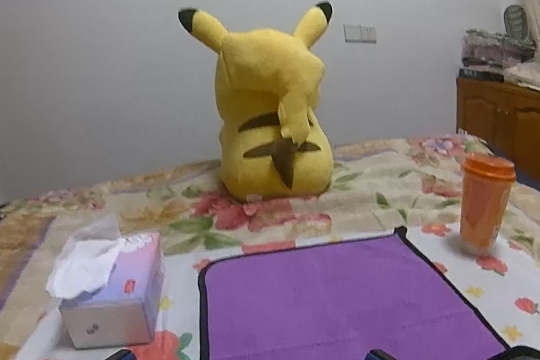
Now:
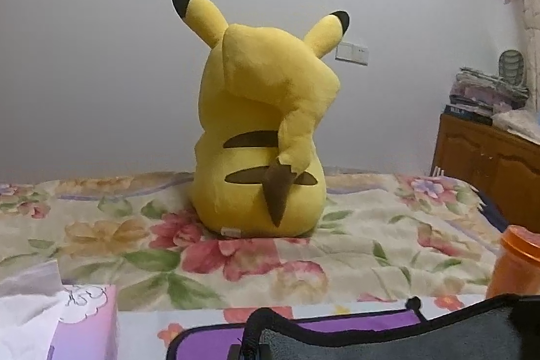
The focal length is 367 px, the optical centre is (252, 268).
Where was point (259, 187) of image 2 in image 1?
[270, 158]
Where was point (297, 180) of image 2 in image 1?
[300, 149]
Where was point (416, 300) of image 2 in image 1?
[403, 228]
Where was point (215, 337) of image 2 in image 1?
[234, 264]
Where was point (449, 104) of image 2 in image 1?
[462, 67]
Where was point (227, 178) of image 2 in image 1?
[245, 155]
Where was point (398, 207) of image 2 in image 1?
[406, 164]
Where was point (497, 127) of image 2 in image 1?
[508, 82]
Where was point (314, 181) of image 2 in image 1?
[317, 148]
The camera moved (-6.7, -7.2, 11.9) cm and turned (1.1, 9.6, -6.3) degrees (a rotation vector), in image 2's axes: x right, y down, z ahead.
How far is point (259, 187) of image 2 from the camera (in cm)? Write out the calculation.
Same point in image 1: (270, 158)
Lens distortion: small
Corrected for the turn = (270, 158) rotated by (-1.1, -9.6, 6.3) degrees = (220, 165)
Shift in x = 220 − 259 = -39 px
Pixels from centre = 220 − 252 = -32 px
Depth = (focal length × move right − pixels from centre × move ahead) ÷ shift = (367 × (-6.7) − (-32) × 11.9) ÷ (-39) = (-2458.9 − (-380.8)) ÷ (-39) = -2078.1 ÷ (-39) = 53.3 cm
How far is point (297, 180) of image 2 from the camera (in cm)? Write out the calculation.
Same point in image 1: (300, 149)
Lens distortion: too large to triangulate
Depth ≈ 56.5 cm
